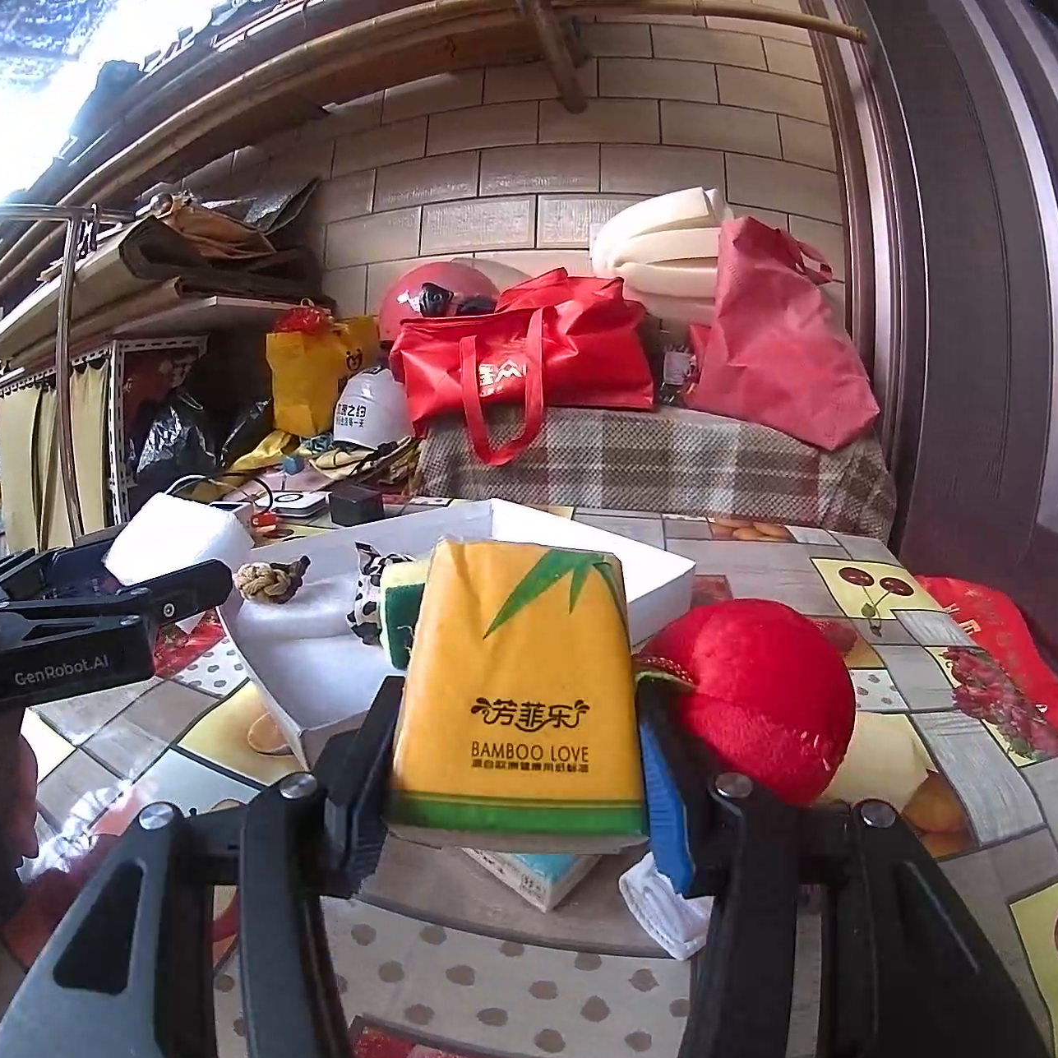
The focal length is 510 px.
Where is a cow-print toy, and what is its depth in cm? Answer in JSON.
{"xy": [364, 617], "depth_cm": 31.9}
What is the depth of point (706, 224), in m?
0.62
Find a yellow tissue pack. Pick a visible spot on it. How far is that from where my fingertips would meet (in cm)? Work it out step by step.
Where the fingertips would meet: at (520, 697), depth ≈ 12.9 cm
Yellow tissue pack: at (515, 744), depth ≈ 9.2 cm
Forward = object depth − fingertip depth = 9.2 − 12.9 = -3.7 cm
Right of the fingertips ≈ -0.1 cm
Down from the fingertips ≈ -0.1 cm
Straight-line distance = √(forward² + right² + down²) = √((-3.7)² + (-0.1)² + (-0.1)²) = 3.7 cm
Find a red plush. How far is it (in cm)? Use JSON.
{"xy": [770, 699], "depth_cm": 9.4}
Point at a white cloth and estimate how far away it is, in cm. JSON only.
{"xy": [670, 918], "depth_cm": 12.8}
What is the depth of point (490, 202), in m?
0.94
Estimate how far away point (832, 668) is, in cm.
10.0
